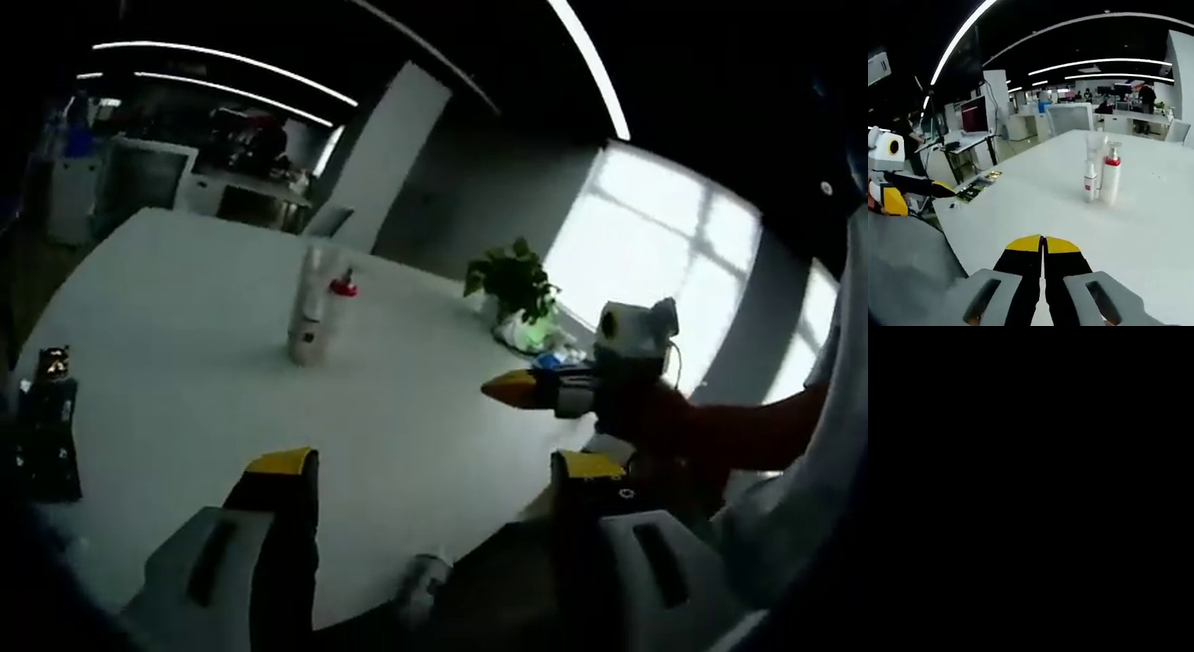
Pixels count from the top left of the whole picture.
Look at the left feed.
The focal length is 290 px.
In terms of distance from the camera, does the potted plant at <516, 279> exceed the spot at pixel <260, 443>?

yes

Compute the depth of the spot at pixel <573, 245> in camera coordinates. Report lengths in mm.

2317 mm

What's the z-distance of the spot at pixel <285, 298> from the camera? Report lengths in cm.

55 cm

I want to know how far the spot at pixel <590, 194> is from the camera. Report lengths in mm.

2203 mm

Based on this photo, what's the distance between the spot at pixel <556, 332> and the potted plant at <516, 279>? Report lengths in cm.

34 cm

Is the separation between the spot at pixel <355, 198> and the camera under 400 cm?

yes

